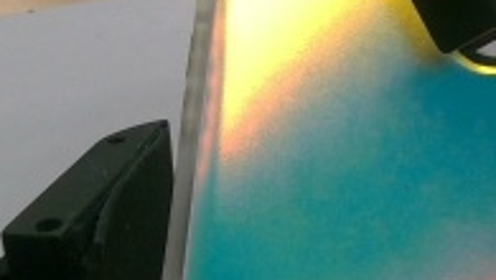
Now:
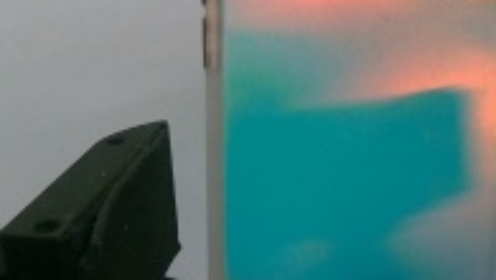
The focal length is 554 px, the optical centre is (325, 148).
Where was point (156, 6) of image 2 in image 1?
hidden
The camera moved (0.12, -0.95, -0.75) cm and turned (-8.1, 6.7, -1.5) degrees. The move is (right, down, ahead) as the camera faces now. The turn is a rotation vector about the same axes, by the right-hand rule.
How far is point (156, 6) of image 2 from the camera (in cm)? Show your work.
In image 1: hidden, so can't triangulate
Depth ≈ 31.5 cm
